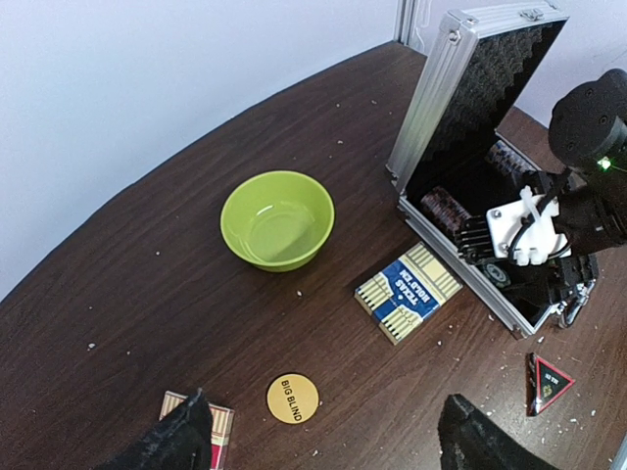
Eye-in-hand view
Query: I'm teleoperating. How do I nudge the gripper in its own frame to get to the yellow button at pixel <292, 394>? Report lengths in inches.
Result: The fingertips will meet the yellow button at pixel <292, 394> after a gripper-frame move of 1.2 in to the left, 6.2 in down and 5.5 in forward.
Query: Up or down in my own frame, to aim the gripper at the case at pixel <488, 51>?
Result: For pointing at the case at pixel <488, 51>, the required vertical shift in the end effector's frame is up.
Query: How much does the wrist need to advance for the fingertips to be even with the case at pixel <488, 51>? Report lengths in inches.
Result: About 8.3 in along the axis.
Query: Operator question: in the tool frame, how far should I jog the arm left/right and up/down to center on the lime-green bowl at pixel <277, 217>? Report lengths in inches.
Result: To center the lime-green bowl at pixel <277, 217> on the tool axis, the gripper moves 2.1 in to the left and 1.5 in down.
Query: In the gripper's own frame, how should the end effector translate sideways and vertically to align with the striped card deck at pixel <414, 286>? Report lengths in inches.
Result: Move 3.5 in to the right and 3.2 in down.
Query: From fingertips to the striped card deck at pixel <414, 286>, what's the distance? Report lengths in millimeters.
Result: I estimate 240 mm.
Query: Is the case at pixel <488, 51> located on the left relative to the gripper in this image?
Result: No.
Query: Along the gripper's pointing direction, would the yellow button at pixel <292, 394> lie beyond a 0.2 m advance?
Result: No.
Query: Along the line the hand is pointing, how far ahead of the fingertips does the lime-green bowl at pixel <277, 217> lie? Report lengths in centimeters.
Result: Approx. 28.5 cm.
